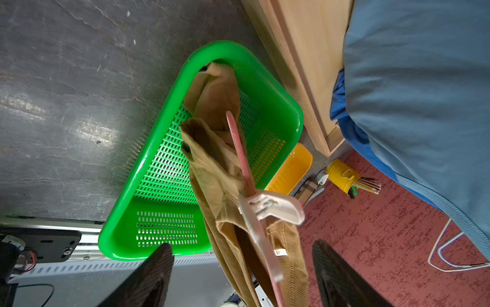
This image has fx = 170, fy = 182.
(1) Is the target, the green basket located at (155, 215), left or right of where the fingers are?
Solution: left
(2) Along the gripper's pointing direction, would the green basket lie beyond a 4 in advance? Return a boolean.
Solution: true
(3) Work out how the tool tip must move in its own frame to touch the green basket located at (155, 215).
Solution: left: 7.5 in, down: 7.7 in and forward: 8.4 in
